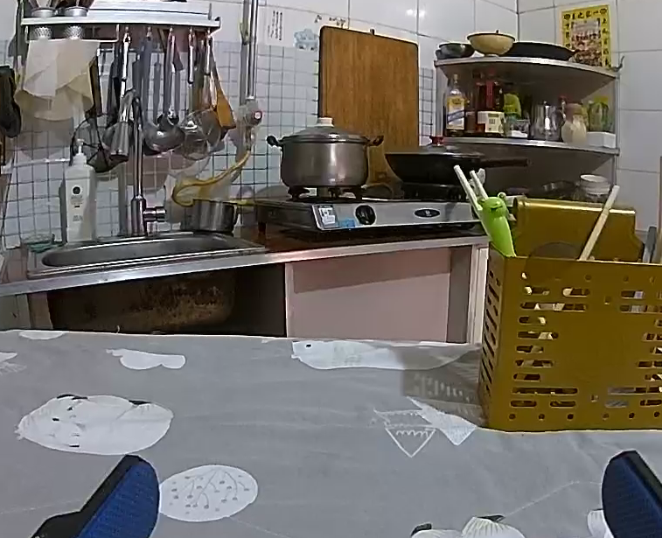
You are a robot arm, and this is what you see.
the spot at (x=597, y=212) observed depth: 40.5 centimetres
the spot at (x=351, y=286) depth from viewpoint: 133.5 centimetres
camera depth of the spot at (x=102, y=95): 138.7 centimetres
the spot at (x=375, y=35) distance from viewpoint: 186.2 centimetres
further back: the spot at (x=582, y=359) or the spot at (x=338, y=532): the spot at (x=582, y=359)
the spot at (x=274, y=360) observed depth: 49.3 centimetres
